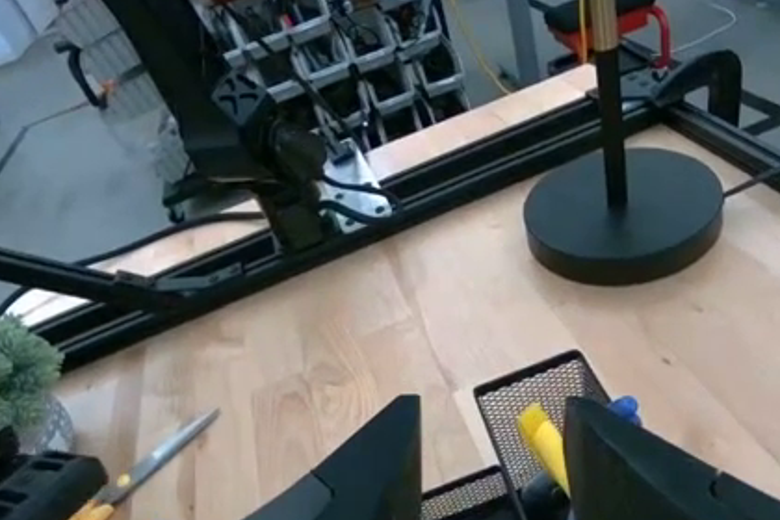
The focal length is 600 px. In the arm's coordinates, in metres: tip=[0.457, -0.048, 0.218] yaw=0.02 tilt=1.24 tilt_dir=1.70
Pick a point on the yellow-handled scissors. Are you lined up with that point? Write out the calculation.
Yellow-handled scissors: at (88, 519)
Going straight down, the gripper lands: below the image
Error right in the image: about -0.230 m
Error up in the image: about 0.091 m
Image right, in the arm's axes = (cos(yaw), sin(yaw)) = (cos(0.02), sin(0.02)) = (1.000, 0.020)
Image up, in the arm's axes = (-sin(yaw), cos(yaw)) = (-0.020, 1.000)
Move = error right * image right + error up * image up = -0.230 * (1.000, 0.020) + 0.091 * (-0.020, 1.000) = (-0.232, 0.086) m
New position = tip + move = (0.457, -0.048) + (-0.232, 0.086) = (0.225, 0.038) m
Distance to move = sqrt((-0.232)^2 + 0.086^2) = 0.247 m
Lined up (within 0.02 m)? 0.247 >= 0.02, so no
